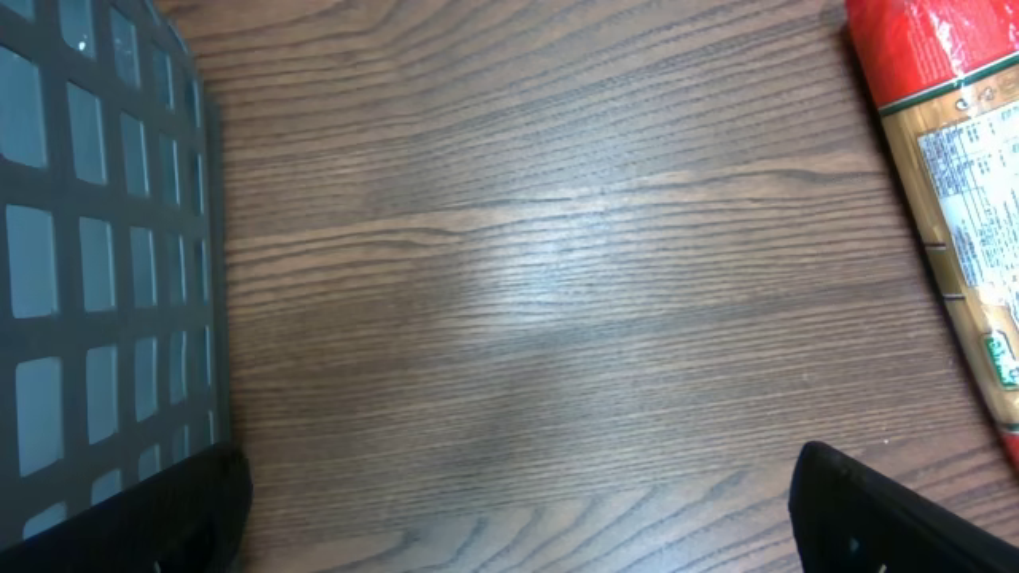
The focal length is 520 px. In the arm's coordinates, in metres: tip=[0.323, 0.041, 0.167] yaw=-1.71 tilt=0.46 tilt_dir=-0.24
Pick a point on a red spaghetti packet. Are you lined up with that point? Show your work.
Red spaghetti packet: at (925, 40)
Going straight down, the gripper lands at: (493, 354)
Error right in the picture ≈ 0.203 m
Error up in the picture ≈ 0.155 m
Picture right, in the arm's axes = (cos(yaw), sin(yaw)) = (cos(-1.71), sin(-1.71)) = (-0.139, -0.990)
Picture up, in the arm's axes = (-sin(yaw), cos(yaw)) = (0.990, -0.139)
Move = error right × picture right + error up × picture up = 0.203 × (-0.139, -0.990) + 0.155 × (0.990, -0.139) = (0.125, -0.223) m
Target = tip + move = (0.323, 0.041) + (0.125, -0.223) = (0.448, -0.182) m
Length of the move = √(0.125² + (-0.223)²) = 0.256 m
Lined up (within 0.02 m)? 0.256 ≥ 0.02, so no
